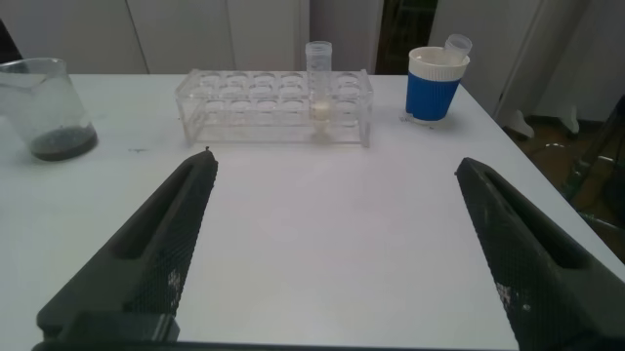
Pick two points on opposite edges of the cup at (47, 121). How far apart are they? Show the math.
Physical size ≈ 12.2 cm
Endpoints: (20, 61), (64, 159)
Size in pixels = √((64 − 20)² + (159 − 61)²) = 107 px
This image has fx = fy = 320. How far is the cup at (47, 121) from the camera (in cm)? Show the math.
Depth = focal length × physical size / size in pixels = 320 × 12.2 / 107 = 36.5 cm
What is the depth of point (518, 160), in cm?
39.2
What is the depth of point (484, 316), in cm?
24.0
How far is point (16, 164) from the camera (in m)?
0.39
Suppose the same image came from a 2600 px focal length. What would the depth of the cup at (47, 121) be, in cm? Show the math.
Depth = focal length × physical size / size in pixels = 2600 × 12.2 / 107 = 296.4 cm
